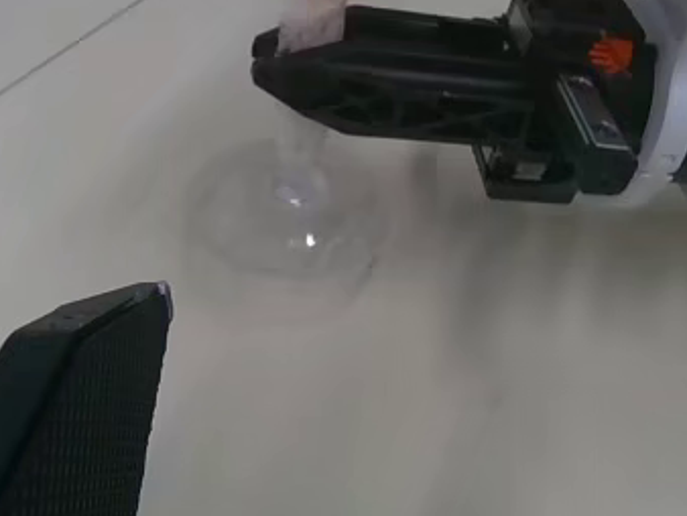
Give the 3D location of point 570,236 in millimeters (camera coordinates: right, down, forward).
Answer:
(85, -8, 298)

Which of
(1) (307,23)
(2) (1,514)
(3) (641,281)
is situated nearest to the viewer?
(2) (1,514)

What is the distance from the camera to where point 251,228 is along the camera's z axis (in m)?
0.286

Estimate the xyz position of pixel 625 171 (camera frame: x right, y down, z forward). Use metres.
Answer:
(0.073, -0.022, 0.205)

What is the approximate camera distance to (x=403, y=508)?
0.710 ft

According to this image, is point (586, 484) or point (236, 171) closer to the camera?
point (586, 484)

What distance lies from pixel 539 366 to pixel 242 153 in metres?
0.141

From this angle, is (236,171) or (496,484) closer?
(496,484)

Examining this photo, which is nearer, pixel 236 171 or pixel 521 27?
pixel 521 27

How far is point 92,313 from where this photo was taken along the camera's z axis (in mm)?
85

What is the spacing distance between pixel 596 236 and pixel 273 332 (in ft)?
0.425

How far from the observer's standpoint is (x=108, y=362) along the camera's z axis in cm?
8.3

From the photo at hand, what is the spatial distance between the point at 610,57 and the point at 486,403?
0.107 m

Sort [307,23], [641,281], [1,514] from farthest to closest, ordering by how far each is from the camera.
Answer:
1. [641,281]
2. [307,23]
3. [1,514]

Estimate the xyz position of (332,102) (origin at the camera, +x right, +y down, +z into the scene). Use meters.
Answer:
(-0.003, -0.044, 0.225)

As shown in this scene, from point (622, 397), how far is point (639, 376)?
11 mm

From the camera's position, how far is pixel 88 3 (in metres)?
0.391

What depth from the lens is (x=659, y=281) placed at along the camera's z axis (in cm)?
28.4

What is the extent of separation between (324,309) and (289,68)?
0.082 meters

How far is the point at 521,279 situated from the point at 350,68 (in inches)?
4.17

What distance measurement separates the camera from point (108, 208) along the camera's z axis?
288mm

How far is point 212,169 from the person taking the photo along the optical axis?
1.009ft

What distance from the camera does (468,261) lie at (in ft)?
0.932
